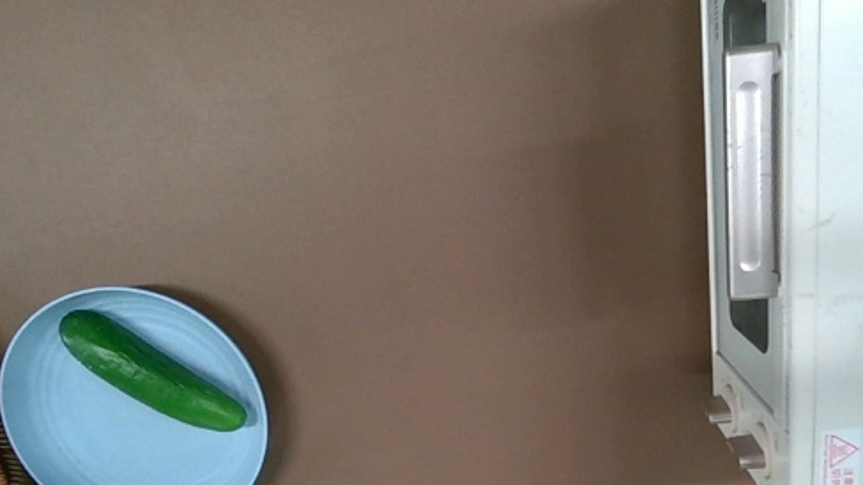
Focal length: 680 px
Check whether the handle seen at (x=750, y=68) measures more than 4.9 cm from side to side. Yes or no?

no

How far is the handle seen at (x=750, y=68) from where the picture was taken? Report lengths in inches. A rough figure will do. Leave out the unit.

14

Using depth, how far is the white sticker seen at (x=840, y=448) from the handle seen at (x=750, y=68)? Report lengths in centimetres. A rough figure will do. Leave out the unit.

22

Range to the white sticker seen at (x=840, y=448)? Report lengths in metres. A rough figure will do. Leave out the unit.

0.39

